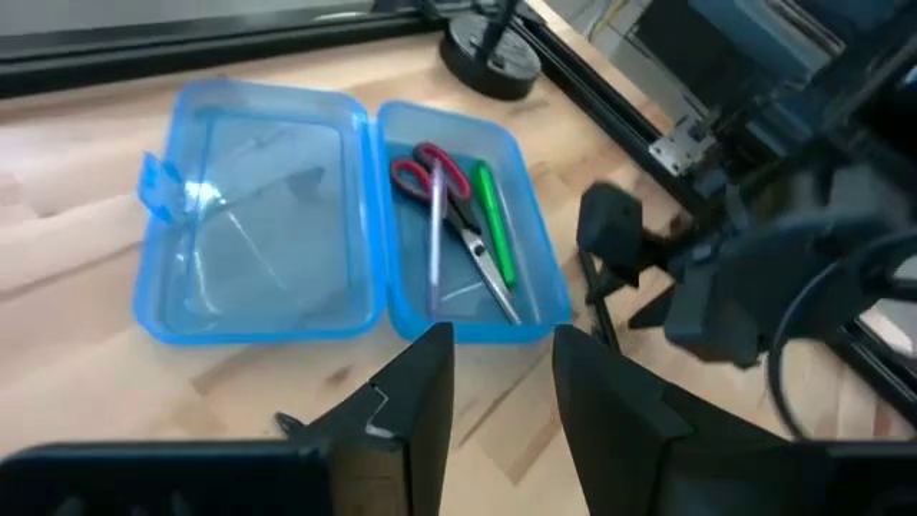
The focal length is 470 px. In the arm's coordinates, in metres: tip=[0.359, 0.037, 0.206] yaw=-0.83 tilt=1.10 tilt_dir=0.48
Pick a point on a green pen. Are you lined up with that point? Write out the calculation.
Green pen: at (493, 215)
Spot straight below the gripper: (308, 508)
Error right in the picture ≈ 0.107 m
Error up in the picture ≈ 0.244 m
Picture right, in the arm's axes = (cos(yaw), sin(yaw)) = (cos(-0.83), sin(-0.83)) = (0.675, -0.738)
Picture up, in the arm's axes = (-sin(yaw), cos(yaw)) = (0.738, 0.675)
Move = error right × picture right + error up × picture up = 0.107 × (0.675, -0.738) + 0.244 × (0.738, 0.675) = (0.252, 0.086) m
Goal = tip + move = (0.359, 0.037) + (0.252, 0.086) = (0.611, 0.123) m
Distance to move = √(0.252² + 0.086²) = 0.266 m
Lined up (within 0.02 m)? 0.266 ≥ 0.02, so no
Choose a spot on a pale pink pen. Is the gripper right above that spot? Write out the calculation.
Pale pink pen: at (436, 228)
Spot straight below the gripper: (308, 508)
Error right in the picture ≈ 0.052 m
Error up in the picture ≈ 0.203 m
Picture right, in the arm's axes = (cos(yaw), sin(yaw)) = (cos(-0.83), sin(-0.83)) = (0.675, -0.738)
Picture up, in the arm's axes = (-sin(yaw), cos(yaw)) = (0.738, 0.675)
Move = error right × picture right + error up × picture up = 0.052 × (0.675, -0.738) + 0.203 × (0.738, 0.675) = (0.185, 0.099) m
Goal = tip + move = (0.359, 0.037) + (0.185, 0.099) = (0.544, 0.136) m
Distance to move = √(0.185² + 0.099²) = 0.210 m
Lined up (within 0.02 m)? 0.210 ≥ 0.02, so no
